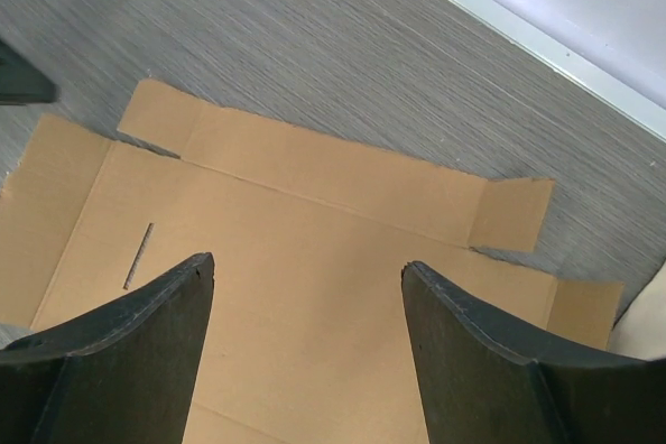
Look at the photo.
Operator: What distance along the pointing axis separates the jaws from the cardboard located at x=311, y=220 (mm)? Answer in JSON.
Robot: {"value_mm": 145}
